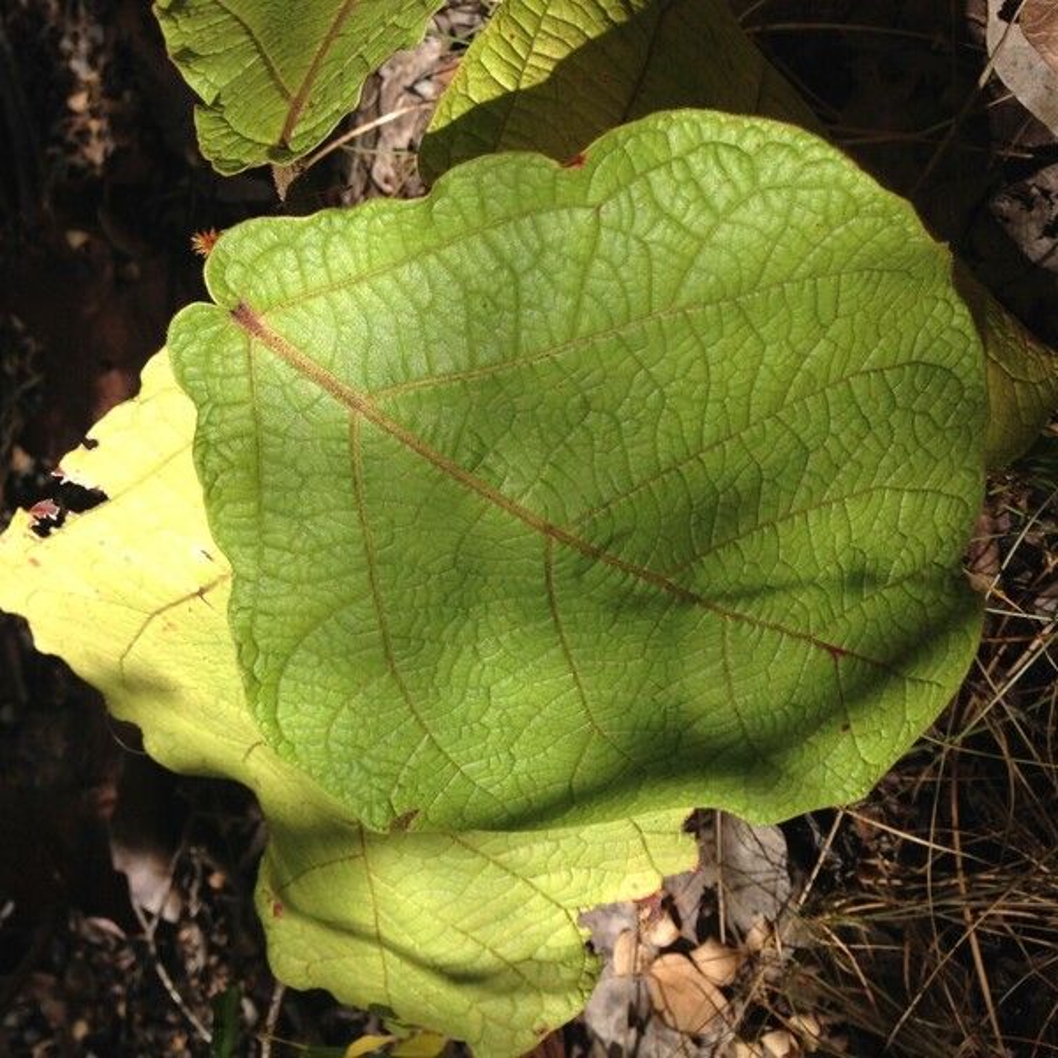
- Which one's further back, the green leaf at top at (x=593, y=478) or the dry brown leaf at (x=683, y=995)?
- the dry brown leaf
